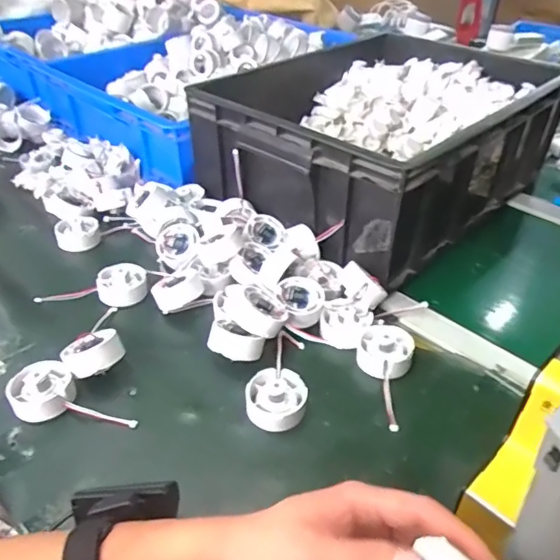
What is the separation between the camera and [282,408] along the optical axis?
45.9cm

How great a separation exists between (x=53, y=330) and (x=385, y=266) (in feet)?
1.21

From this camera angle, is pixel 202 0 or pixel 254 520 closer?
pixel 254 520

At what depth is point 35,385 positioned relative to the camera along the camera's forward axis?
469 mm

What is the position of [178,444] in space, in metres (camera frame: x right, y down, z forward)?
(-0.089, 0.143, 0.446)

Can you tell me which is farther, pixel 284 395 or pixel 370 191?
pixel 370 191

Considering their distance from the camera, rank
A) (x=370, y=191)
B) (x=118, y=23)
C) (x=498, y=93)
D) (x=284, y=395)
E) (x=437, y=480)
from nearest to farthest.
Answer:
(x=437, y=480) → (x=284, y=395) → (x=370, y=191) → (x=498, y=93) → (x=118, y=23)

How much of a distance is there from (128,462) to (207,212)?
34.7 centimetres

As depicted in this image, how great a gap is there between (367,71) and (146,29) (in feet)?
1.79

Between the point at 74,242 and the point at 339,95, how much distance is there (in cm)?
46.1

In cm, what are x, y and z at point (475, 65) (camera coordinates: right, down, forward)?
(30.5, -33.4, 80.8)

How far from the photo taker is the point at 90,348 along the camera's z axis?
483 millimetres

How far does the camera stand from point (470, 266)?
0.66 meters

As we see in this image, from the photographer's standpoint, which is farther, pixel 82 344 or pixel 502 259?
pixel 502 259

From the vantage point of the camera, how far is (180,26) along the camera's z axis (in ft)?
3.61

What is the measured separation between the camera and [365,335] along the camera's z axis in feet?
1.72

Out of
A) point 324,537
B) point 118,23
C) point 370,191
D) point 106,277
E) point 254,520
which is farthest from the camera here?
point 118,23

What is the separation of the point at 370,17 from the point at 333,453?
1363 millimetres

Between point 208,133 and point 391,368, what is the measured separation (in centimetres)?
39.5

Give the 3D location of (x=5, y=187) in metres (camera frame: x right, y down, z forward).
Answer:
(-0.425, -0.143, 0.795)

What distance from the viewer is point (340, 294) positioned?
0.58 m

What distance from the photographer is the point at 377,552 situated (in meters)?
0.24

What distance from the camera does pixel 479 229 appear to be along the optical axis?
2.315 ft
